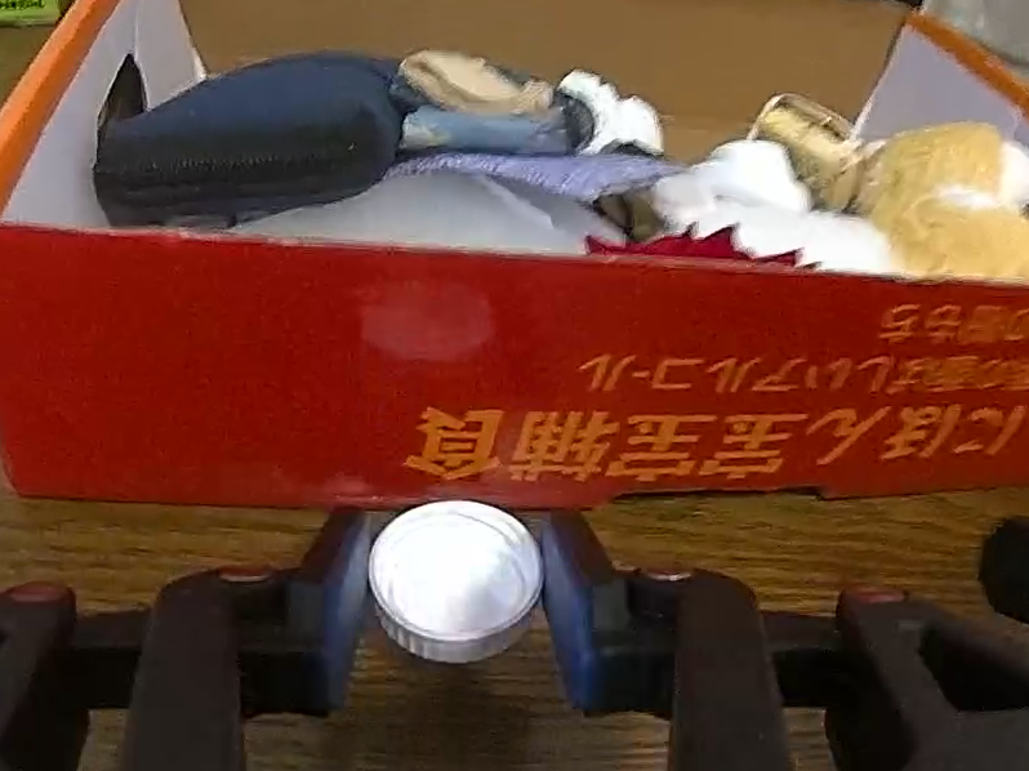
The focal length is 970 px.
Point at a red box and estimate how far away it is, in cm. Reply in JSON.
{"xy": [263, 361], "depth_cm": 17.3}
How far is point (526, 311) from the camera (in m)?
0.172
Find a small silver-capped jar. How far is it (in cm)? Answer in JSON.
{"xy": [457, 583], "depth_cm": 13.4}
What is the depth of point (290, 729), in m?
0.160
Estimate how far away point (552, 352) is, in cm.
18.0
